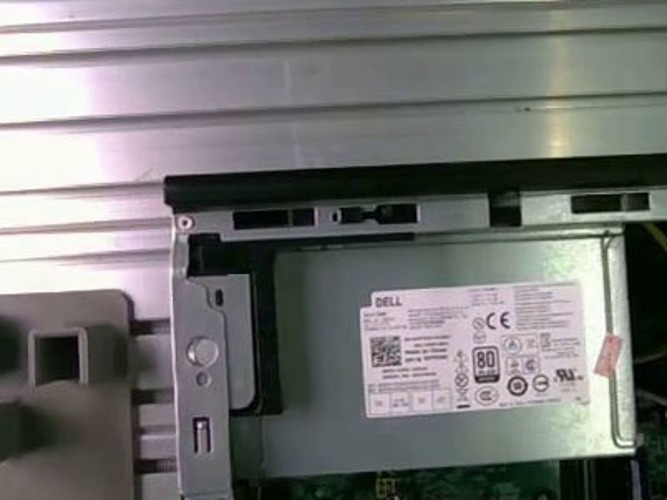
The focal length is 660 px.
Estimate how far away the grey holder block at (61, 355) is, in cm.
33.8
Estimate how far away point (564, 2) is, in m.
0.39
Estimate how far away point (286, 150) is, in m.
0.38
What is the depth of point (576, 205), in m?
0.22
